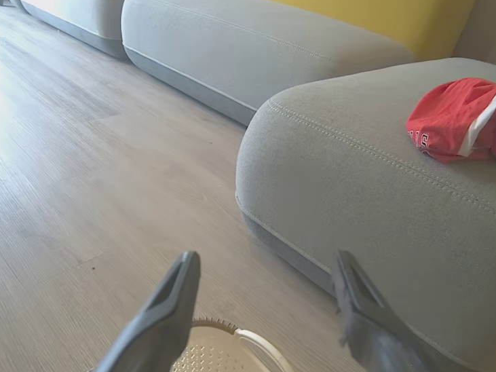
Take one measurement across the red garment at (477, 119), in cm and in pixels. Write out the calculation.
Actual span ≈ 10.9 cm
Endpoints: (477, 78), (478, 159)
Apparent span = √((478 − 477)² + (159 − 78)²) = 81 px
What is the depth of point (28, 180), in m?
0.832
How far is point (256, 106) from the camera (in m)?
1.106
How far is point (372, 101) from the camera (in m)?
0.551
